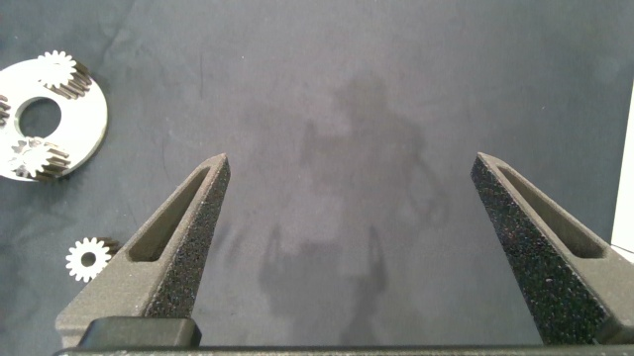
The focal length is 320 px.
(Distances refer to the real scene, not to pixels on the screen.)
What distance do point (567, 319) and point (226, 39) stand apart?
1.313 ft

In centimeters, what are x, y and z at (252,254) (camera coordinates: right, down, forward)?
(-7.3, 8.0, 33.9)

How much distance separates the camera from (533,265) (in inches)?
3.49

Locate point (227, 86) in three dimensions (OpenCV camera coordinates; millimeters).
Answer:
(-108, -106, 369)

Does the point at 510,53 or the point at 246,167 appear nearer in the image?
the point at 246,167

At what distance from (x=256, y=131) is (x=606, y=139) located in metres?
0.407

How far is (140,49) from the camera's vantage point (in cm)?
37.3

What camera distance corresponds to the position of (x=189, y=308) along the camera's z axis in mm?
89

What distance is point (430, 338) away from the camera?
330mm

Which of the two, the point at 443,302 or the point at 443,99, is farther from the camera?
the point at 443,99

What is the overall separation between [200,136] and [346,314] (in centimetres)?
24.8

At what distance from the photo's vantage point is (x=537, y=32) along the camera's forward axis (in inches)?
15.54

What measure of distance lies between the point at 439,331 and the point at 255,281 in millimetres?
198

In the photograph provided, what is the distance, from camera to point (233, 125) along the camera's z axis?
361mm

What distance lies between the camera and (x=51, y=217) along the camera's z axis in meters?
0.338

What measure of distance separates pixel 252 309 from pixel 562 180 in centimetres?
37.1

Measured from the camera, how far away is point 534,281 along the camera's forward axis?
3.47 inches

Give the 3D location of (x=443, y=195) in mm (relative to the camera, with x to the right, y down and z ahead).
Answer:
(135, 19, 356)

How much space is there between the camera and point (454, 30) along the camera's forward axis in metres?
0.391

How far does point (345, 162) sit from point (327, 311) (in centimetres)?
15.9
